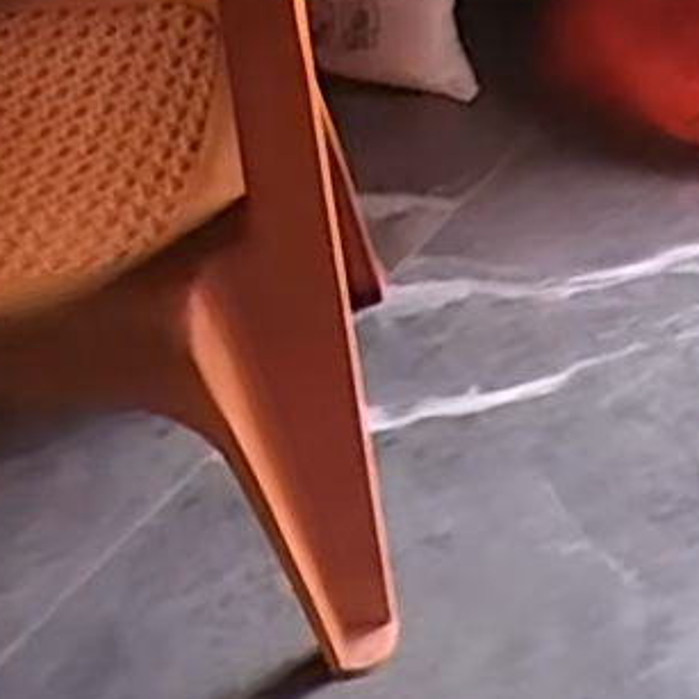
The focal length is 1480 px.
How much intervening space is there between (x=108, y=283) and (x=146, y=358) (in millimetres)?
43

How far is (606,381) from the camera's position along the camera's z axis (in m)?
1.02

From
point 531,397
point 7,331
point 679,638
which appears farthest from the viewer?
point 531,397

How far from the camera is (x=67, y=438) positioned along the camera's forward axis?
3.471 feet

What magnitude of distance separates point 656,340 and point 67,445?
417 millimetres

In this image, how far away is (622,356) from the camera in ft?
3.37

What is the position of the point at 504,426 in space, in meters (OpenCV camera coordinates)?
(0.106, 0.053, 1.017)

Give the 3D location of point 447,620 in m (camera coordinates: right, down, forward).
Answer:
(0.061, 0.166, 0.923)

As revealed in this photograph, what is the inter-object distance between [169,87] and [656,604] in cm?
42.9

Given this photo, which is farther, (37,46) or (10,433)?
(10,433)

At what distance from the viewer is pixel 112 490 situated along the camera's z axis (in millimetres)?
1036

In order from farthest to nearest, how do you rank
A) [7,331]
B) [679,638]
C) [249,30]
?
[679,638] → [7,331] → [249,30]

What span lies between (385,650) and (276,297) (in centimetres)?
29.6

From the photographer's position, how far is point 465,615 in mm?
923

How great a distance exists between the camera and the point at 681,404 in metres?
0.99

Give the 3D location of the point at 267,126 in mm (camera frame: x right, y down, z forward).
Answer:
(-35, -96, 636)

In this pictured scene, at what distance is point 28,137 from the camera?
0.83m

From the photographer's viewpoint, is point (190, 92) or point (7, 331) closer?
point (7, 331)

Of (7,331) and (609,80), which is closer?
(7,331)

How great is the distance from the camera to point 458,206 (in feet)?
3.83

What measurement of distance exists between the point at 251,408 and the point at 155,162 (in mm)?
134

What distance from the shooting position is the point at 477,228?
1.14m

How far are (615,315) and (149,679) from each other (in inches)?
15.79
